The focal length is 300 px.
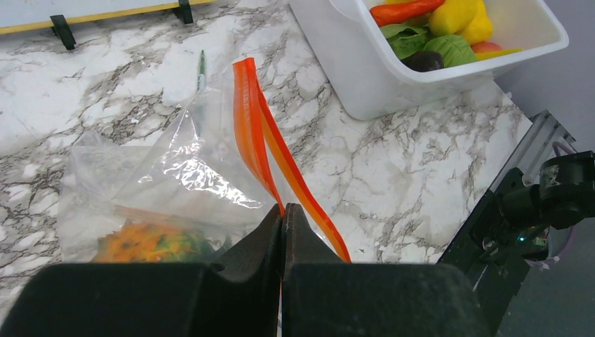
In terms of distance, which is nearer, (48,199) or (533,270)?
(48,199)

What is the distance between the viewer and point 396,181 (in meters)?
0.46

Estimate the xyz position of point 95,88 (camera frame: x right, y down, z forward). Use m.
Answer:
(-0.244, -0.100, 0.359)

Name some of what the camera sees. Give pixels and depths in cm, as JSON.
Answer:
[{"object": "bag", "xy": [175, 161], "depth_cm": 36.1}]

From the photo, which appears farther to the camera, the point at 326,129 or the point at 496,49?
the point at 496,49

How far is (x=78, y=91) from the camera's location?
13.85 inches

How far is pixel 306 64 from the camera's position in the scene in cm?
48.5

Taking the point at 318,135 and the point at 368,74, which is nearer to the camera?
the point at 368,74

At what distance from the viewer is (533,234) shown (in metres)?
0.49

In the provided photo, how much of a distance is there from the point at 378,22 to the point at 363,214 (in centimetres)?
32.6

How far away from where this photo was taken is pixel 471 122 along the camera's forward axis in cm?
57.5

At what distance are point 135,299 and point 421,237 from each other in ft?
1.52

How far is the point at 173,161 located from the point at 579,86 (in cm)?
76.6

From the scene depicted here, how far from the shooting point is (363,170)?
1.476 ft

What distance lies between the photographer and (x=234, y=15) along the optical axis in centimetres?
47.1

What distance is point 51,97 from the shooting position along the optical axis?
339 mm

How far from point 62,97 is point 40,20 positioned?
0.09 meters

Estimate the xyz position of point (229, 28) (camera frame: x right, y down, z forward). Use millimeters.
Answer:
(-108, -218, 458)
